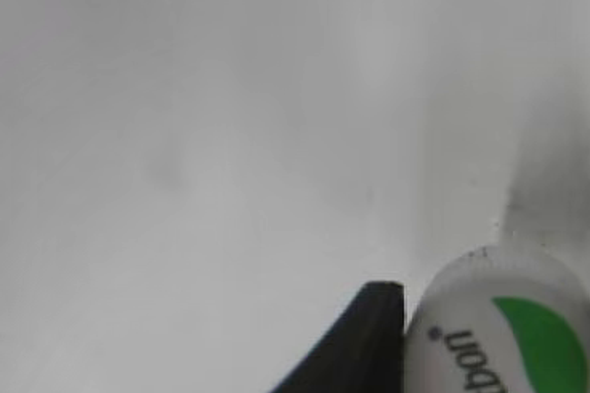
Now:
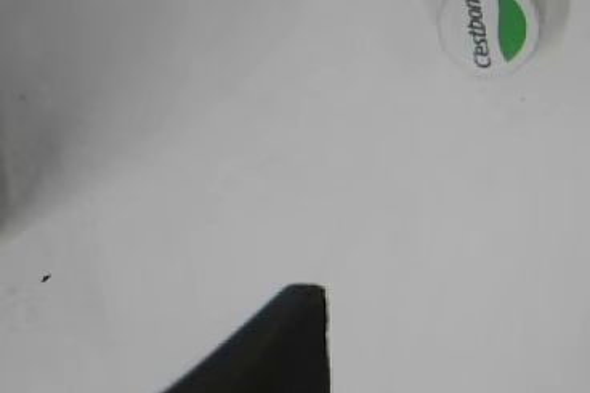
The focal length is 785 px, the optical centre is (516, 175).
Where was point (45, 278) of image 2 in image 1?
out of view
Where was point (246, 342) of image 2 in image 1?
on the gripper
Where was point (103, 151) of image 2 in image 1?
out of view
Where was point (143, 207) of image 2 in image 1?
out of view
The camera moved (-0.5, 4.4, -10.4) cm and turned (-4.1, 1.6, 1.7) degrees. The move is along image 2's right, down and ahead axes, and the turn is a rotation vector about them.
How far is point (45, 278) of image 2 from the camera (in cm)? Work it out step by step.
Same point in image 1: out of view, so can't triangulate
Depth by eye ≈ 29.0 cm
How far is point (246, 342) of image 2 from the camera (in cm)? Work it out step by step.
Same point in image 1: it moves with the camera, so can't triangulate
Depth by eye ≈ 9.8 cm
